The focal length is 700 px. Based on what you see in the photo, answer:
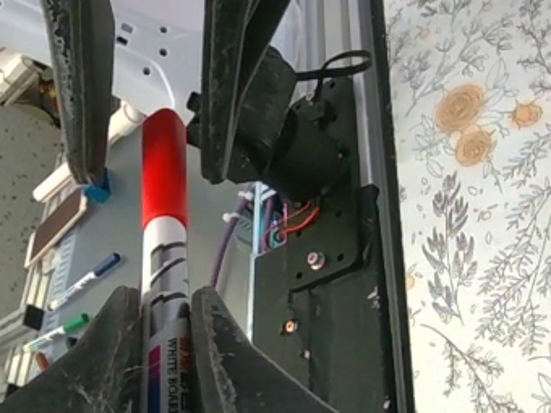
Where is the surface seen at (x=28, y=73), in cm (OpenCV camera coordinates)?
(-51.8, -27.9, 141.0)

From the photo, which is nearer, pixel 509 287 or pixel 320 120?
pixel 509 287

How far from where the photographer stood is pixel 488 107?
515mm

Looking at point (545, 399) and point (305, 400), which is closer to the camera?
point (305, 400)

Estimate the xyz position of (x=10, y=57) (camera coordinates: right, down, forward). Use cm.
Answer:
(-55.5, -31.3, 140.4)

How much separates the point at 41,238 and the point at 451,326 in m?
0.67

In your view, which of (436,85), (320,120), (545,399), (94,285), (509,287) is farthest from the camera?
(94,285)

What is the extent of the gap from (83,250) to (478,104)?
20.83 inches

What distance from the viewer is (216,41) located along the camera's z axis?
0.17 meters

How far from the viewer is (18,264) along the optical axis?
7.605ft

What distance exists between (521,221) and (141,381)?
37.6 cm

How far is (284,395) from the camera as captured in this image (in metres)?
0.09

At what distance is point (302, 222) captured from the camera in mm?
585

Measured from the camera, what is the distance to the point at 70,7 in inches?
6.40

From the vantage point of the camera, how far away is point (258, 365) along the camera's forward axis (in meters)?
0.10

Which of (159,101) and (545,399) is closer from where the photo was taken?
(545,399)

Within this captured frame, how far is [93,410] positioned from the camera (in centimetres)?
7.9

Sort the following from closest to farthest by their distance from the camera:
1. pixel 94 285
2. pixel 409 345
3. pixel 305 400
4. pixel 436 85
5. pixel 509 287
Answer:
pixel 305 400
pixel 509 287
pixel 409 345
pixel 436 85
pixel 94 285

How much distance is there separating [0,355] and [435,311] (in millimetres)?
641

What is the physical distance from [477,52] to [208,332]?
0.48m

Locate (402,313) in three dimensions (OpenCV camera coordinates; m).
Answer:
(0.082, 0.072, 0.487)

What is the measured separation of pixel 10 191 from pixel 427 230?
221.1 centimetres

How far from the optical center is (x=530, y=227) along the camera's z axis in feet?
1.47
